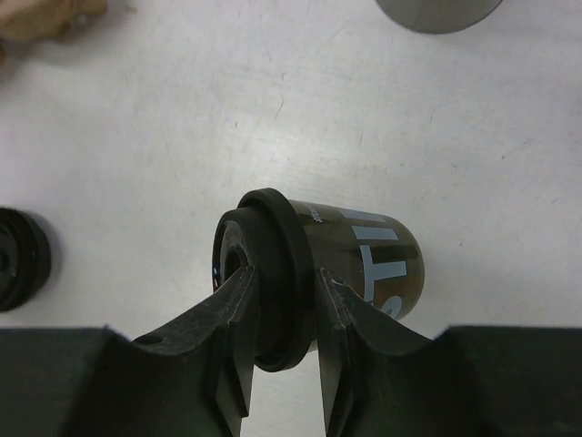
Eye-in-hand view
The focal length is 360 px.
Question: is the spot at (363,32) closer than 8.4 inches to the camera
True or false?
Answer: false

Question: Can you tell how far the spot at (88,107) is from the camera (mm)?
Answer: about 308 millimetres

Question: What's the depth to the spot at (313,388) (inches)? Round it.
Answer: about 11 inches

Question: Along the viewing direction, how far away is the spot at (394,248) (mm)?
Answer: about 180 millimetres

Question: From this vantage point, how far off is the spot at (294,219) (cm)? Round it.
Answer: about 14 centimetres

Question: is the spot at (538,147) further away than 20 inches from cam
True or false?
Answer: false

